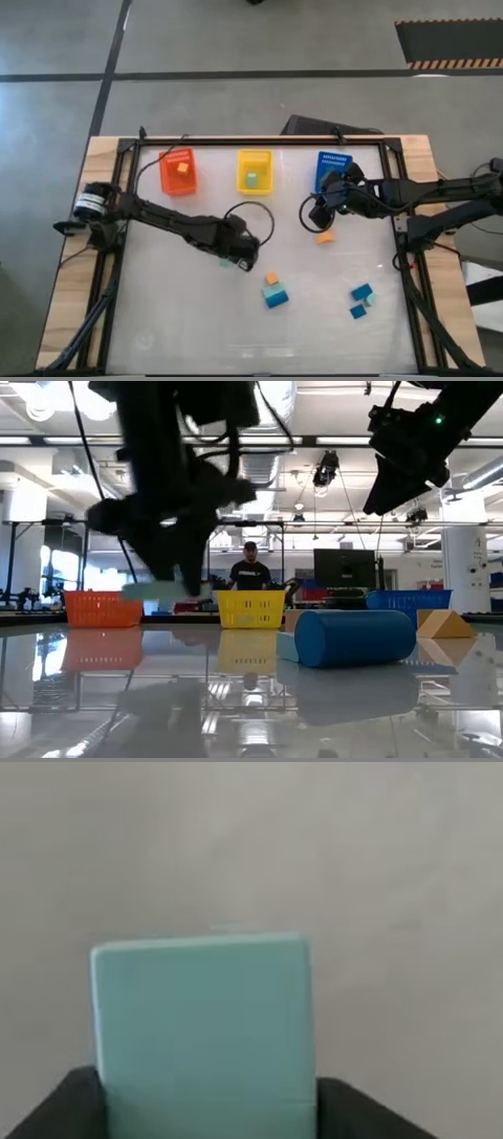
distance from point x=61, y=1122 to the pale teal block near x=203, y=1126 is roughly 2.3 cm
distance from point x=406, y=866 to point x=387, y=1060 is roughly 4.2 cm
distance from point x=266, y=842 to point x=305, y=846 is roughly 0.9 cm
distance from point x=27, y=1005 to point x=433, y=913 is roughly 8.9 cm
Checking point x=266, y=842 against the pale teal block near x=203, y=1126, the farther from the camera turns out to be point x=266, y=842.
The camera sees point x=406, y=866 at a depth of 16.0 cm.
Along the camera's viewing axis, point x=305, y=846 is 15.6 cm out.
